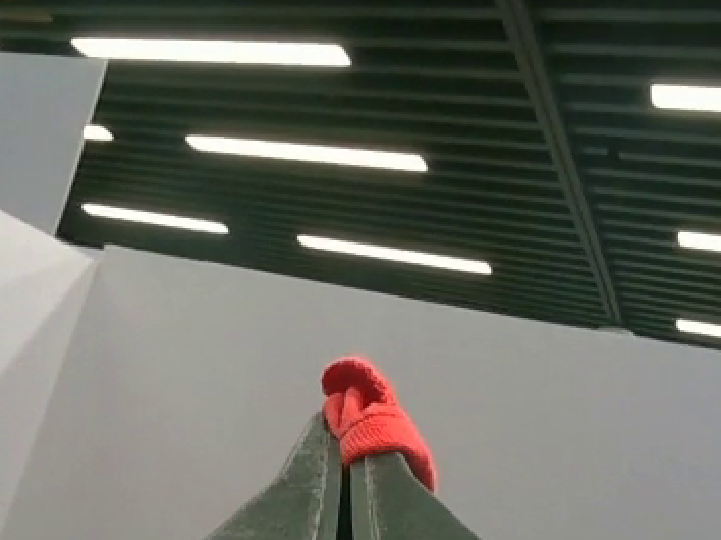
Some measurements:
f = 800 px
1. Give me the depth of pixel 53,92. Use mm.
971 millimetres
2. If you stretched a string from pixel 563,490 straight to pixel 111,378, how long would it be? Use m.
0.549 metres
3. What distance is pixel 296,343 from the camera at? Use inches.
36.3 inches
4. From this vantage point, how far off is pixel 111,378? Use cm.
97.3 centimetres
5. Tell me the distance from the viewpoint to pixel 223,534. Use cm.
8.5 centimetres
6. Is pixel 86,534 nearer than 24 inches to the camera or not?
No
